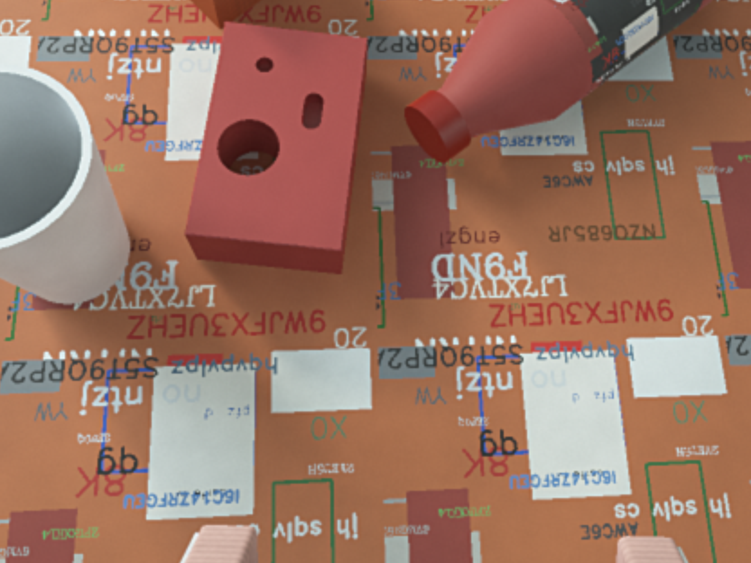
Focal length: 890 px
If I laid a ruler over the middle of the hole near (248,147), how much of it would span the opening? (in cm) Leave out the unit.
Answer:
3
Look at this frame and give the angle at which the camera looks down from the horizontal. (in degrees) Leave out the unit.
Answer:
74
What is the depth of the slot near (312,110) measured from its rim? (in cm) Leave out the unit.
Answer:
1
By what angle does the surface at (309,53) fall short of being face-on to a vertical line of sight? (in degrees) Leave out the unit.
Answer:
0
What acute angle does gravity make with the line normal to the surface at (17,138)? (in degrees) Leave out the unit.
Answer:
84
